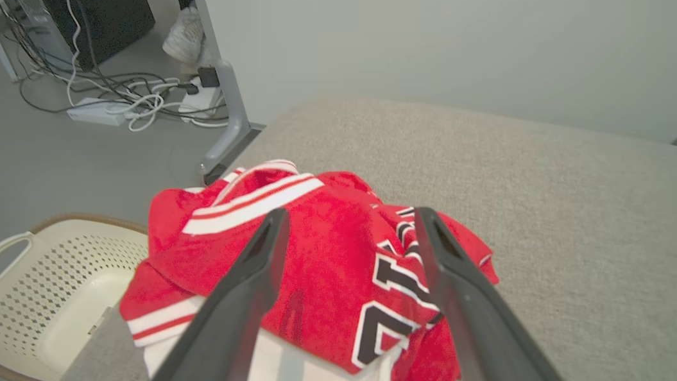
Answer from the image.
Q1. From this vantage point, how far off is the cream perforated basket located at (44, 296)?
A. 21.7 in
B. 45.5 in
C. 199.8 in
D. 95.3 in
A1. A. 21.7 in

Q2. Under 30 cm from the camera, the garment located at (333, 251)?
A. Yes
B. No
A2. A. Yes

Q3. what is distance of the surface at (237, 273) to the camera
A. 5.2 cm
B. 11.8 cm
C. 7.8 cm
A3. C. 7.8 cm

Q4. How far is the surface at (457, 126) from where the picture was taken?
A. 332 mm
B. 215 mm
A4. A. 332 mm

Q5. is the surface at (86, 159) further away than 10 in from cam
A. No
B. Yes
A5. B. Yes

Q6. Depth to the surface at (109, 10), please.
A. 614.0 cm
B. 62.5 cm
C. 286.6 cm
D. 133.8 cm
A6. D. 133.8 cm

